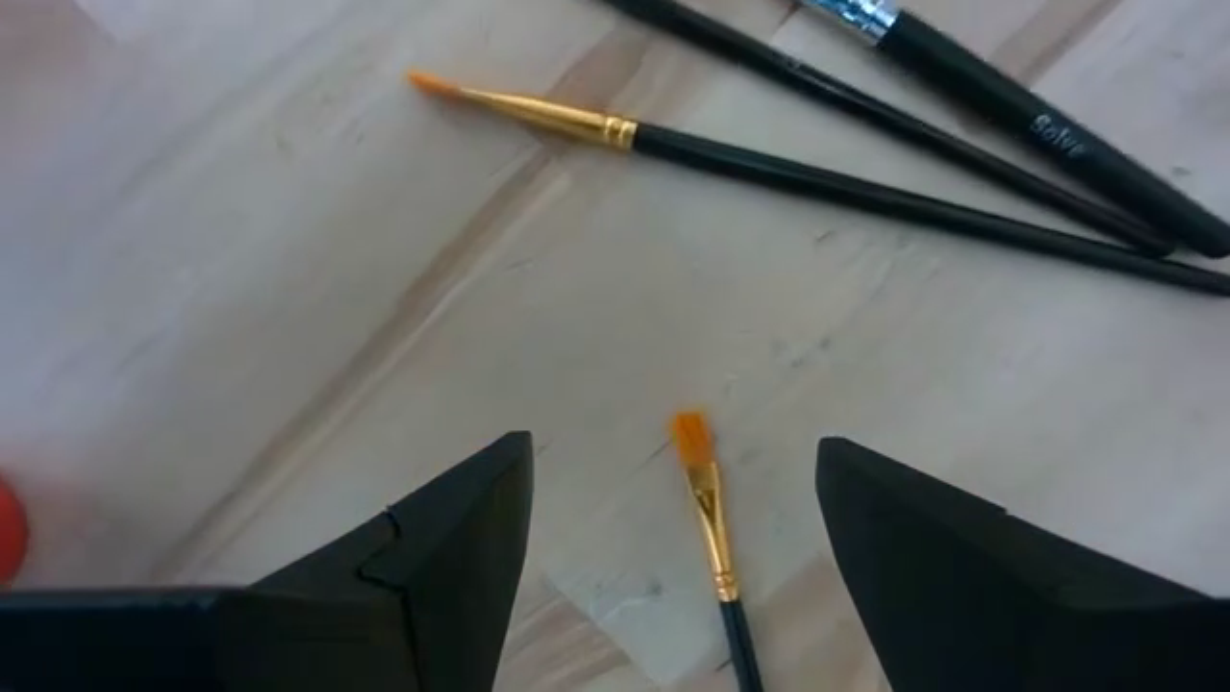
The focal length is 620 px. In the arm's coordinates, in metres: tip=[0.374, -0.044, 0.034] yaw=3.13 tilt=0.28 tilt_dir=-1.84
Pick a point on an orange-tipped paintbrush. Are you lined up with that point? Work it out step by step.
Orange-tipped paintbrush: pixel (688, 425)
Going straight down, the gripper lands at: (660, 433)
Error right in the picture ≈ 0.006 m
Error up in the picture ≈ 0.002 m
Picture right, in the arm's axes = (cos(yaw), sin(yaw)) = (cos(3.13), sin(3.13)) = (-1.000, 0.012)
Picture up, in the arm's axes = (-sin(yaw), cos(yaw)) = (-0.012, -1.000)
Move = error right · picture right + error up · picture up = 0.006 · (-1.000, 0.012) + 0.002 · (-0.012, -1.000) = (-0.006, -0.002) m
Target = tip + move = (0.374, -0.044) + (-0.006, -0.002) = (0.368, -0.046) m
Length of the move = √((-0.006)² + (-0.002)²) = 0.006 m
Lined up (within 0.02 m)? 0.006 < 0.02, so yes
